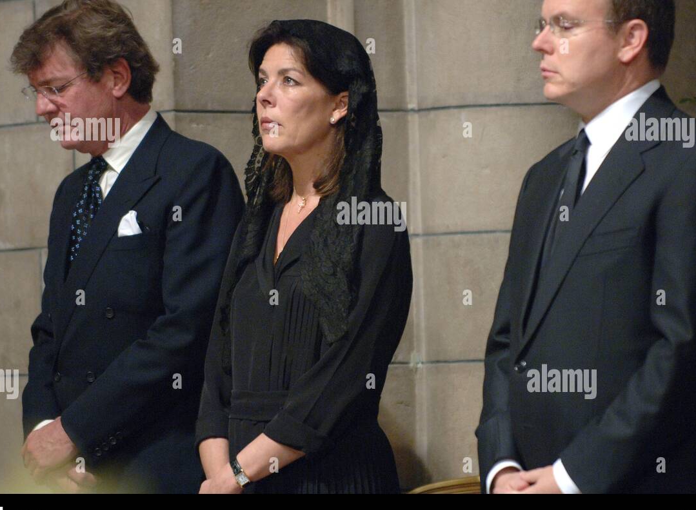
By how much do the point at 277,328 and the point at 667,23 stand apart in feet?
5.26

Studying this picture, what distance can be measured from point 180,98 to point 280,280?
180 inches

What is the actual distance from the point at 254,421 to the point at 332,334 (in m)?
0.42

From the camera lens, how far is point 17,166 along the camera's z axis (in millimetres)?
12936

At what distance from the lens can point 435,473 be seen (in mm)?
12470

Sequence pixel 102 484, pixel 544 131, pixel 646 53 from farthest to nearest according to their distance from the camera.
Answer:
pixel 544 131 → pixel 102 484 → pixel 646 53

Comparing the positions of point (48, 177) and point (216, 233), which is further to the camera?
point (48, 177)

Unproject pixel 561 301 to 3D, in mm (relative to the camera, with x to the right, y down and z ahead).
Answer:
(558, 121, 6664)

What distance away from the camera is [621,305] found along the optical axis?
21.2ft

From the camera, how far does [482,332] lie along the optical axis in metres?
12.4

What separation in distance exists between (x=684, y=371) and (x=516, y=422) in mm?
774

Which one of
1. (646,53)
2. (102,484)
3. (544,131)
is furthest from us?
(544,131)

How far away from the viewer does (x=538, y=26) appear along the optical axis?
7137 mm

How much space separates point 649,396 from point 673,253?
1.22 feet

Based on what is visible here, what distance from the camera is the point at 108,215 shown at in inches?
348

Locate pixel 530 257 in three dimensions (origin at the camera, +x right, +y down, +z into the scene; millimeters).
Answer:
(499, 7, 6968)

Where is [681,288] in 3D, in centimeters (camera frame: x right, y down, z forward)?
(82, 8, 625)

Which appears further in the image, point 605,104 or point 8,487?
point 8,487

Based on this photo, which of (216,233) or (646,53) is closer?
(646,53)

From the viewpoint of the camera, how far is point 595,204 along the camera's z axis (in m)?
6.65

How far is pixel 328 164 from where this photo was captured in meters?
7.96

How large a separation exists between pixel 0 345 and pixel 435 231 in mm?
2283

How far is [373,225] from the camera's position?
7656 mm
